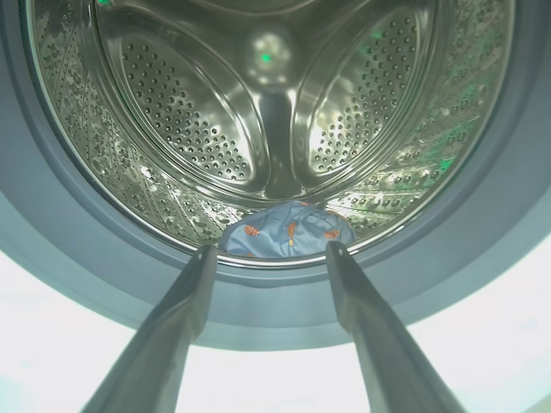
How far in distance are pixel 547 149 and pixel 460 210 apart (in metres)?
0.06

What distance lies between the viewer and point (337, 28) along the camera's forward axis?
36.9 centimetres

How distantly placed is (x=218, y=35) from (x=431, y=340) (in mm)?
418

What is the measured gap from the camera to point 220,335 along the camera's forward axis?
0.20m

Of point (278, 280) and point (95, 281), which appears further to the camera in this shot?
point (278, 280)

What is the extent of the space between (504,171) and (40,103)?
0.28 metres

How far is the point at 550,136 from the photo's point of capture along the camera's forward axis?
13.8 centimetres

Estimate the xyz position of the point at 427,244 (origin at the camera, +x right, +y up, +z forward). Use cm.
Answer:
(10.5, -2.6, 19.1)

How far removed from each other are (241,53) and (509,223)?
0.37m

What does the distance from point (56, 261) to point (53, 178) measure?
0.05 metres

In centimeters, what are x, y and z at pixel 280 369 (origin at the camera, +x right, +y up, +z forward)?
(0.4, -13.1, 21.8)

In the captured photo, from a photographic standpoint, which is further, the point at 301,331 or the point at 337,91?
the point at 337,91

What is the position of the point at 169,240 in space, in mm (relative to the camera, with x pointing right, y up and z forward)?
(-90, -30, 238)

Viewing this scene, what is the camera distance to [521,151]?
0.499 ft

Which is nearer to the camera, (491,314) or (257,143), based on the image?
(491,314)

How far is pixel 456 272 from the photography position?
17.2cm

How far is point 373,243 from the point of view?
22.9 centimetres

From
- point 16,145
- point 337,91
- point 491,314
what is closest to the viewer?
point 16,145

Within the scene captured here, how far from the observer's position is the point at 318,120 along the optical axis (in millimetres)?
436

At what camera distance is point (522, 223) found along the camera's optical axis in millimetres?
150

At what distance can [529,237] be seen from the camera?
15.5 centimetres

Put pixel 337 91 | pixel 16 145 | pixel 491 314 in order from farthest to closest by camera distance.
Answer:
pixel 337 91, pixel 491 314, pixel 16 145
